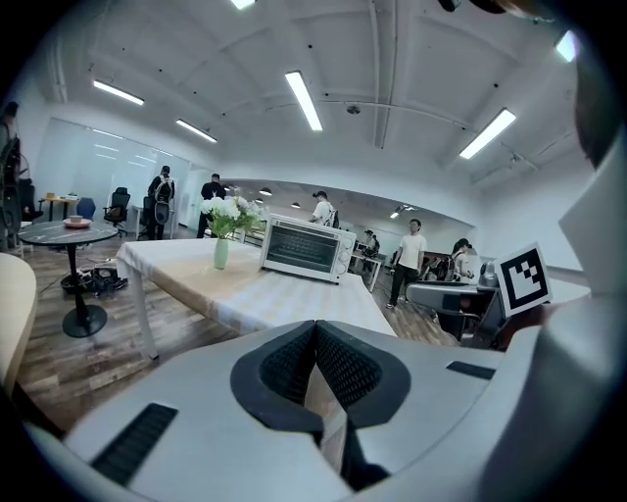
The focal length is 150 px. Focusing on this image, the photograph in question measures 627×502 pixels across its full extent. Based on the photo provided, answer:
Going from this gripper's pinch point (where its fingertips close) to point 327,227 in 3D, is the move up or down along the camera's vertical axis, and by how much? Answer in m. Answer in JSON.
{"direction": "up", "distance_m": 0.164}

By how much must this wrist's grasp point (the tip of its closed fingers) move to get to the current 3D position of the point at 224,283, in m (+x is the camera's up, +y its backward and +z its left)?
(-0.066, -0.369, 0.328)

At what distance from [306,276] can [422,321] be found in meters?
2.964

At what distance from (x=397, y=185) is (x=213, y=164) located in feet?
19.908

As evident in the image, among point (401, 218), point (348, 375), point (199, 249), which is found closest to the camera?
point (348, 375)

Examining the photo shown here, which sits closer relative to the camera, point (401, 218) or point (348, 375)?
point (348, 375)

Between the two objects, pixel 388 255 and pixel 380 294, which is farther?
pixel 388 255

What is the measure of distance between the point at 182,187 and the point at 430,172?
7.450m

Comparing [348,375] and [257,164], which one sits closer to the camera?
[348,375]

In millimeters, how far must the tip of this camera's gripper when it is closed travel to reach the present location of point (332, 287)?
631

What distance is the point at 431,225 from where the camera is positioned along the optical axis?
158.95 inches

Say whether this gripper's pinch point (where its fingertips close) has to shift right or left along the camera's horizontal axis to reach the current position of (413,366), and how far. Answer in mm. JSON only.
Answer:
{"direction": "right", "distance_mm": 37}

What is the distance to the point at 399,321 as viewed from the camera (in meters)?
2.253

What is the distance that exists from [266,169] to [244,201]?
439.1 centimetres

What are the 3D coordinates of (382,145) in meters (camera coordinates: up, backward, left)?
(2.731, -3.173, -1.778)

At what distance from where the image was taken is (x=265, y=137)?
390.3cm

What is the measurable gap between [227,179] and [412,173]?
19.198 ft

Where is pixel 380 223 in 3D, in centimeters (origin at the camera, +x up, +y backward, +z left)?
(98.5, -497.5, -237.2)

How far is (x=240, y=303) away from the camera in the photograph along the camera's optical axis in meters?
0.393

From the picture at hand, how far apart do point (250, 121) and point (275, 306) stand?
17.125ft

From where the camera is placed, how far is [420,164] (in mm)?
3076

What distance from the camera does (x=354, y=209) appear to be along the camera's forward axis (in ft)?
16.711

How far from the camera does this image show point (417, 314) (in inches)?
104.22

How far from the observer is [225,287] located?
455mm

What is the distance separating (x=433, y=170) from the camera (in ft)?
9.868

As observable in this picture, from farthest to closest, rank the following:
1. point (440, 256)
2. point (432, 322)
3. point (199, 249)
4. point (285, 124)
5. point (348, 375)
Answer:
1. point (440, 256)
2. point (285, 124)
3. point (432, 322)
4. point (199, 249)
5. point (348, 375)

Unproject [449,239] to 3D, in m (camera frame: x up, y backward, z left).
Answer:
(0.357, -3.846, -4.411)
